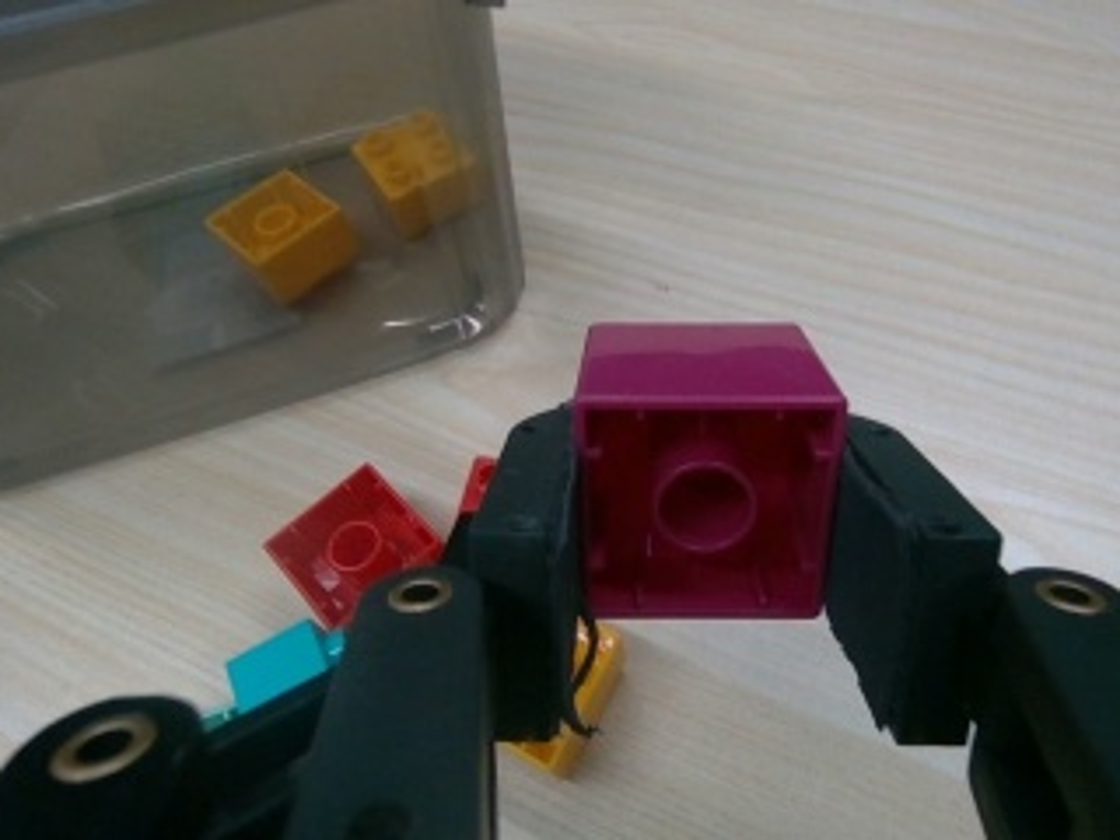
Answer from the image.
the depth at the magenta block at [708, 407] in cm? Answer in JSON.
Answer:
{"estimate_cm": 8.7}
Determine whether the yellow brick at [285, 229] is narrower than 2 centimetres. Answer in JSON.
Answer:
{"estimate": false}
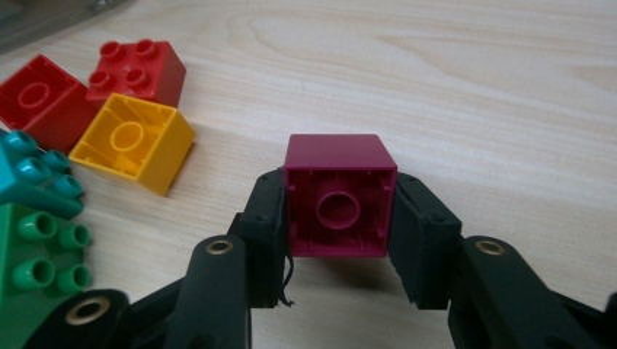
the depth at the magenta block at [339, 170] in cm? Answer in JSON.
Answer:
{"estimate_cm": 8.8}
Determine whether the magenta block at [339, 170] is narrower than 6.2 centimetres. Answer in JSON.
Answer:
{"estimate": true}
